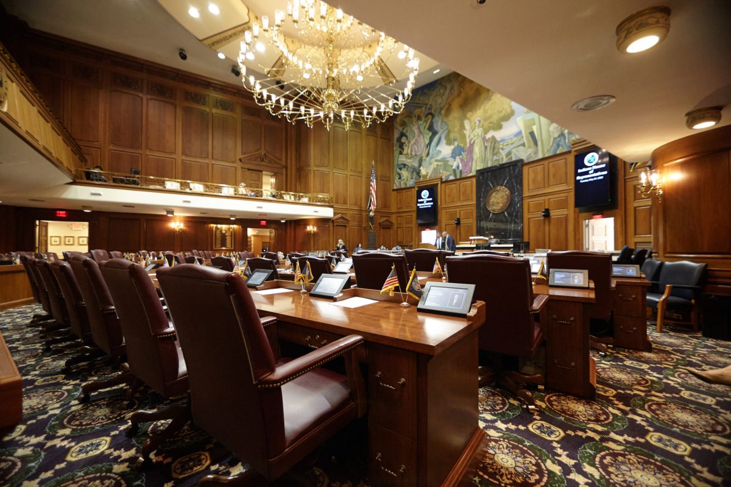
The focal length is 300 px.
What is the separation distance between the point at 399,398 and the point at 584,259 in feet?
8.76

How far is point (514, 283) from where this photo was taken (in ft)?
6.73

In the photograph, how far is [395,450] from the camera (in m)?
1.30

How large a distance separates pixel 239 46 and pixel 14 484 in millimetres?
13121

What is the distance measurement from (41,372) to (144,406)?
163 cm

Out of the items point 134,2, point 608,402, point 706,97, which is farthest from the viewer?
point 134,2

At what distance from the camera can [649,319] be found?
193 inches

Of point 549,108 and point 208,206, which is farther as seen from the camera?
point 208,206

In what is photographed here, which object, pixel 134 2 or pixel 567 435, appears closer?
pixel 567 435

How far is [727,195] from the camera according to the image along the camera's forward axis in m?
3.88

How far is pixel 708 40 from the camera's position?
7.57ft

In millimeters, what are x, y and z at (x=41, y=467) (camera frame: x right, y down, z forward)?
(-1799, 1243, 1644)

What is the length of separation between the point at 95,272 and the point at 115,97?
1385cm

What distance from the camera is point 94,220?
11016 millimetres

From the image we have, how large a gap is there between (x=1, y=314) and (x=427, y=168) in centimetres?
1478

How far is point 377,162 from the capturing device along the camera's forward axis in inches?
658

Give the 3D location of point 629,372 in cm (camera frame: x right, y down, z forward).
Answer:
(249, 121, 280)

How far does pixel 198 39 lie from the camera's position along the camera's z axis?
10.6 meters

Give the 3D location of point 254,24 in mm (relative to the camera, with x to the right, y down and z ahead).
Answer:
(-2769, -5462, 7383)

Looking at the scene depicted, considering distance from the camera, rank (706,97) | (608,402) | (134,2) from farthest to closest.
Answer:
1. (134,2)
2. (706,97)
3. (608,402)

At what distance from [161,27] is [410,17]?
12.6 m

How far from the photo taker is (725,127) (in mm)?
3865

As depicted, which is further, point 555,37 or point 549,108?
point 549,108
